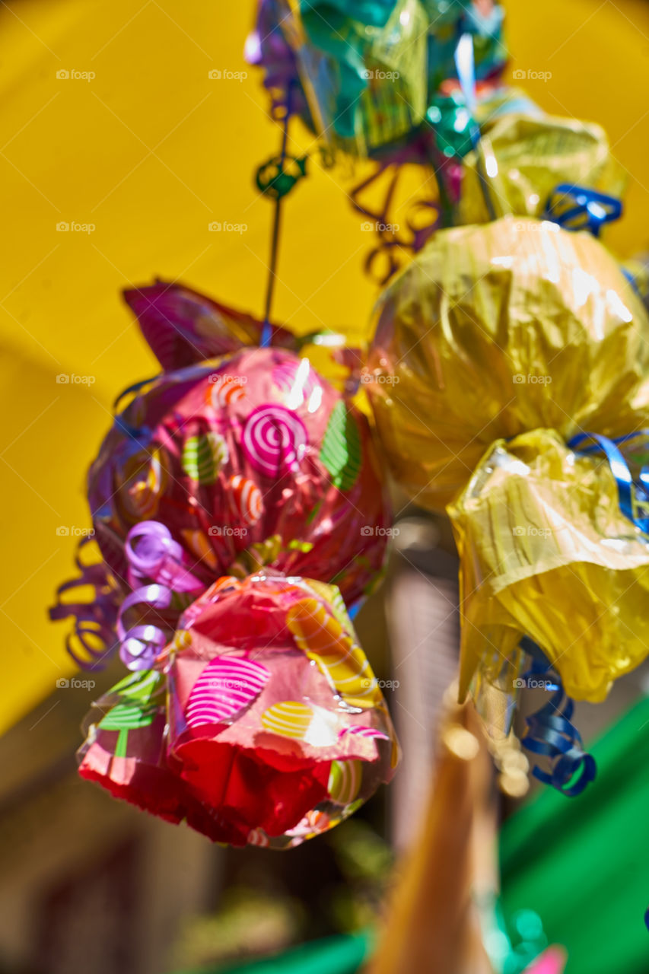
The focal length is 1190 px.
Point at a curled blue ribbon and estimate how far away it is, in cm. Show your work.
Pixel: (555, 731)
Edges: (526, 636), (573, 796)
Apparent span = √((573 - 526)² + (796 - 636)²) = 167 px
Actual span ≈ 7.1 cm
Distance = focal length × actual span / apparent span = 1190 × 7.1 / 167 = 50.6 cm
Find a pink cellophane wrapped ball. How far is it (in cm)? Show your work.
Pixel: (246, 472)
Edges: (103, 445), (386, 504)
Apparent span = √((386 - 103)² + (504 - 445)²) = 289 px
Actual span ≈ 12.7 cm
Distance = focal length × actual span / apparent span = 1190 × 12.7 / 289 = 52.3 cm
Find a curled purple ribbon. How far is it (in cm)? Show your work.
Pixel: (152, 595)
Edges: (138, 670), (162, 525)
Apparent span = √((162 - 138)² + (670 - 525)²) = 147 px
Actual span ≈ 6.3 cm
Distance = focal length × actual span / apparent span = 1190 × 6.3 / 147 = 51.0 cm
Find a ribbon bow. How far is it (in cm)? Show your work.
Pixel: (580, 208)
Edges: (545, 204), (621, 212)
Apparent span = √((621 - 545)² + (212 - 204)²) = 76 px
Actual span ≈ 3.6 cm
Distance = focal length × actual span / apparent span = 1190 × 3.6 / 76 = 56.4 cm
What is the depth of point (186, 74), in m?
0.75
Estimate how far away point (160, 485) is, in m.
0.52
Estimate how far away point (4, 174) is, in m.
0.70
